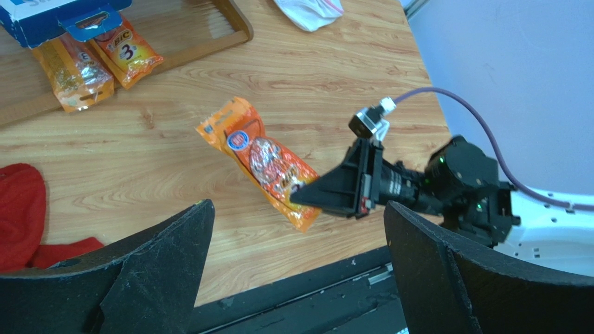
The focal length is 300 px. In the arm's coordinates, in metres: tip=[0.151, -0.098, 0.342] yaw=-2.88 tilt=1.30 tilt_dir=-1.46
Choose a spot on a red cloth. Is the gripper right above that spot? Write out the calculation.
Red cloth: pixel (23, 254)
Where the gripper would land: (188, 262)
Offset right in the image ≈ -0.174 m
Offset up in the image ≈ -0.004 m
Image right, in the arm's axes = (cos(yaw), sin(yaw)) = (cos(-2.88), sin(-2.88)) = (-0.966, -0.259)
Image up, in the arm's axes = (-sin(yaw), cos(yaw)) = (0.259, -0.966)
Move = offset right × image right + offset up × image up = -0.174 × (-0.966, -0.259) + (-0.004) × (0.259, -0.966) = (0.167, 0.049) m
Goal = tip + move = (0.151, -0.098) + (0.167, 0.049) = (0.318, -0.049) m
Length of the move = √(0.167² + 0.049²) = 0.174 m
Lined up (within 0.02 m)? 0.174 ≥ 0.02, so no
